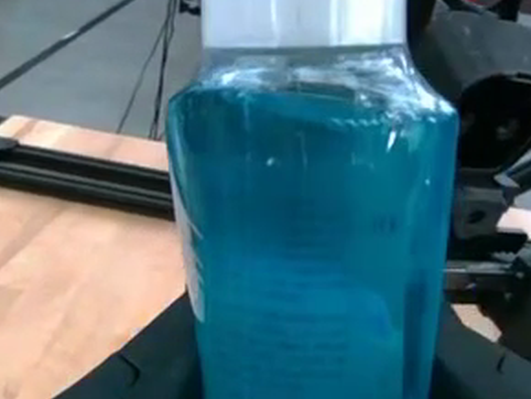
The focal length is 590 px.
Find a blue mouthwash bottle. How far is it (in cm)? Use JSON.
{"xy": [310, 226], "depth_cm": 6.7}
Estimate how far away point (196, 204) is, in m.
0.072
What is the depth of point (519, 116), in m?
0.207
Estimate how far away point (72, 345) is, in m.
0.483
